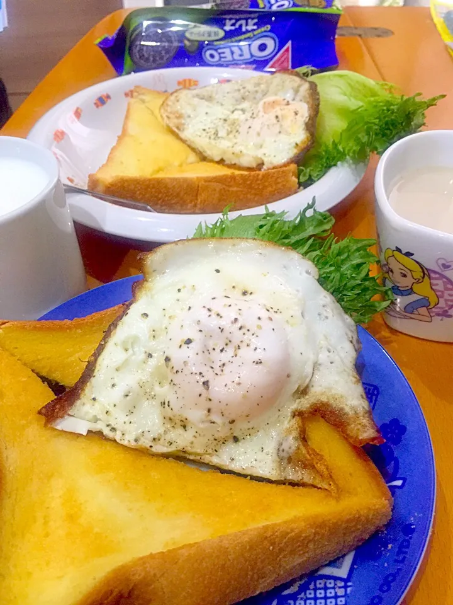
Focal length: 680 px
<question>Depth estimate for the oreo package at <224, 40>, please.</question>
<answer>About 18.9 in from the camera.</answer>
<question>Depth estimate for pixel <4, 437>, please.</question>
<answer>About 10.6 in from the camera.</answer>
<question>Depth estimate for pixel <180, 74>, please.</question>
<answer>About 18.4 in from the camera.</answer>
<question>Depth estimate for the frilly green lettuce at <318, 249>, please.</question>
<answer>About 12.6 in from the camera.</answer>
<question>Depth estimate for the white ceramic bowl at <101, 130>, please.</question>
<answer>About 17.0 in from the camera.</answer>
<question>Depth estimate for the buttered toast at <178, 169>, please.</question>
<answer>About 15.4 in from the camera.</answer>
